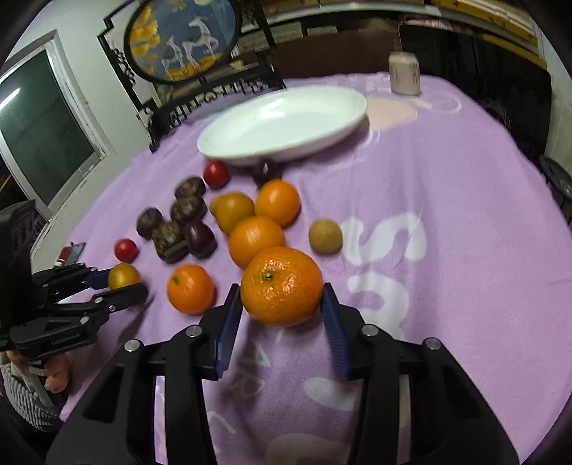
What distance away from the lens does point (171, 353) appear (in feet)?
0.200

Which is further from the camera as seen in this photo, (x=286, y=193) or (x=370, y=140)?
(x=370, y=140)

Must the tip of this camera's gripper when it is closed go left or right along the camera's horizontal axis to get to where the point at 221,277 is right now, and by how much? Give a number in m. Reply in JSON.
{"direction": "left", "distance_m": 0.051}

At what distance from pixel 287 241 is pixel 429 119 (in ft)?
0.922

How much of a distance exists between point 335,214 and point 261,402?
0.149 m

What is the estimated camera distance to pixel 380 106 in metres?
0.301

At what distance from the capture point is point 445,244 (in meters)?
0.127

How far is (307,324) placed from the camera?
0.130m

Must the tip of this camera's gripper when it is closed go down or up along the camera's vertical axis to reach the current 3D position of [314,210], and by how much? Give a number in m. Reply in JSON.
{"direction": "up", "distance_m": 0.056}

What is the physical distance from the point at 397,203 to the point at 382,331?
4.84 inches

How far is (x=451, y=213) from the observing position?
0.460 ft

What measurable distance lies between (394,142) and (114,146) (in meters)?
1.501

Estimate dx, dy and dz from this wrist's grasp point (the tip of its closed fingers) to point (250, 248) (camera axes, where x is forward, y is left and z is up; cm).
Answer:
(1.3, 2.2, 2.7)

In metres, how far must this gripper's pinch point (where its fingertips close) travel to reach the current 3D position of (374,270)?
0.061

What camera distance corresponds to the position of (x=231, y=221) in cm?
17.7

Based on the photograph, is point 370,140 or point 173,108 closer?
point 370,140

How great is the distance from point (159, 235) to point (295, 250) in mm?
142

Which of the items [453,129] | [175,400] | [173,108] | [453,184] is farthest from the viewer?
[173,108]

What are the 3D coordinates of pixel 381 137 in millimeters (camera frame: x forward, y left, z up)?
(236, -122, 120)

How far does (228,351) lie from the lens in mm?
81

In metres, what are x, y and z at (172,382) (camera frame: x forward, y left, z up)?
(0.049, 0.033, -0.045)

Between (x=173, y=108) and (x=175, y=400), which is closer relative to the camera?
(x=175, y=400)

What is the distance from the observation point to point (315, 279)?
11.1 centimetres

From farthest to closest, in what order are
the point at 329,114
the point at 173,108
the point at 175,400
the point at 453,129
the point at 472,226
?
the point at 173,108
the point at 329,114
the point at 453,129
the point at 472,226
the point at 175,400

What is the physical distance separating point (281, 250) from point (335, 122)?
0.795 ft

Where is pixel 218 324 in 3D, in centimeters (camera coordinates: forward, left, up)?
(8.2, 2.6, -3.7)

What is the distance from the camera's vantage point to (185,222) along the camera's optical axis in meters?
0.213
